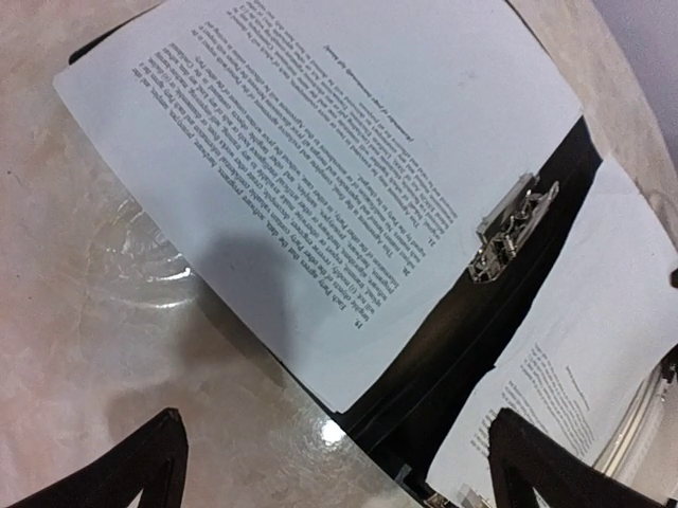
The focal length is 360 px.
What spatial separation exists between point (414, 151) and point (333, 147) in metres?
0.046

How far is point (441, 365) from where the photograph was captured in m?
0.187

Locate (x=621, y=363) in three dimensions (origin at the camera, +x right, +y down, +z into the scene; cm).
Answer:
(26.6, 10.7, 25.3)

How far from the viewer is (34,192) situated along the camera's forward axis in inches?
4.88

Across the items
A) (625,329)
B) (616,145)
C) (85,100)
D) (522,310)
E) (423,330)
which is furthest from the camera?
(616,145)

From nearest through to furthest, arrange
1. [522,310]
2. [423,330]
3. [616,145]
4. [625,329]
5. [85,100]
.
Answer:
[85,100]
[423,330]
[522,310]
[625,329]
[616,145]

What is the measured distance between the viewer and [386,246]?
170mm

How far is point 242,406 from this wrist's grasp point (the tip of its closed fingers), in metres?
0.077

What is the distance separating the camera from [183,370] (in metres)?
0.145

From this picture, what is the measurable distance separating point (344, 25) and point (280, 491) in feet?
0.845

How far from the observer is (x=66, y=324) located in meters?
0.127

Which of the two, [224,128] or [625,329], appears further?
[625,329]

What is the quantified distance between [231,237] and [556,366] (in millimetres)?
229

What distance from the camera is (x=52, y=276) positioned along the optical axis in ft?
0.413

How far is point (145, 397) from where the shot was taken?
0.138 m

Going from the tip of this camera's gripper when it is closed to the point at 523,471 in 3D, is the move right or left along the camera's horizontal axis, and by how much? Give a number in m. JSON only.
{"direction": "right", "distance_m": 0.047}

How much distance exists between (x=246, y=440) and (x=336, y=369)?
0.187ft

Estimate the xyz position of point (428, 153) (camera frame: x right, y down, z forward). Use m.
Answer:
(0.050, -0.051, 0.186)

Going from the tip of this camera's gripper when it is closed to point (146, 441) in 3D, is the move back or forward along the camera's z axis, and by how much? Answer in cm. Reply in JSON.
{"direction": "back", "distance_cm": 2.2}

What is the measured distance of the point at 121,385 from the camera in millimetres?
134

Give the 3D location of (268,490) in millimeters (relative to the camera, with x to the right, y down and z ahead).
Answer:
(-34, 123, 153)

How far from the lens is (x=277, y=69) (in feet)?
0.548

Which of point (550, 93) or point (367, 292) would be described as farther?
point (550, 93)

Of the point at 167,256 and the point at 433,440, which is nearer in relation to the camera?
the point at 167,256

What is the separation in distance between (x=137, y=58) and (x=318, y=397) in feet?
0.603

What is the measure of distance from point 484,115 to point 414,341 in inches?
5.73

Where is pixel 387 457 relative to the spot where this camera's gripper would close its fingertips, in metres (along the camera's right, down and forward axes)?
(0.028, 0.062, 0.082)
